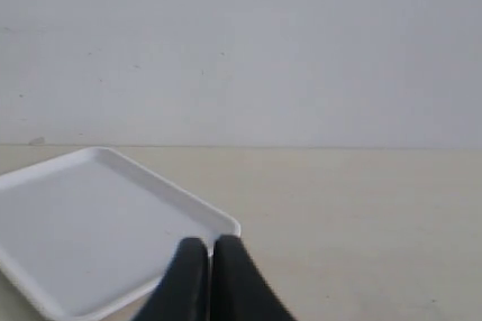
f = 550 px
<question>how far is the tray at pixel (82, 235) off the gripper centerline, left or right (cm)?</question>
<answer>Probably 11.9cm left.</answer>
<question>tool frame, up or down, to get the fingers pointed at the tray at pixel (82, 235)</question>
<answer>It's down in the gripper's frame.</answer>
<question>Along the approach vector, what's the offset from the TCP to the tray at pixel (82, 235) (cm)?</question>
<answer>35.2cm along the approach axis.</answer>
